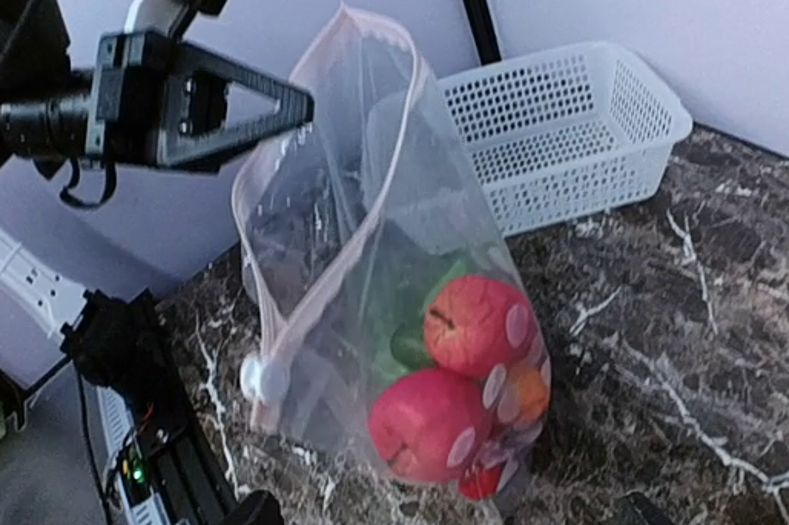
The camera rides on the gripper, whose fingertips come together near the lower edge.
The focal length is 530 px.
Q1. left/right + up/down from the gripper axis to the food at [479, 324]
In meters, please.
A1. 0.018 to the right / 0.073 down

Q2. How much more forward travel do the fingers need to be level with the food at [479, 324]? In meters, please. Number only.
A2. 0.186

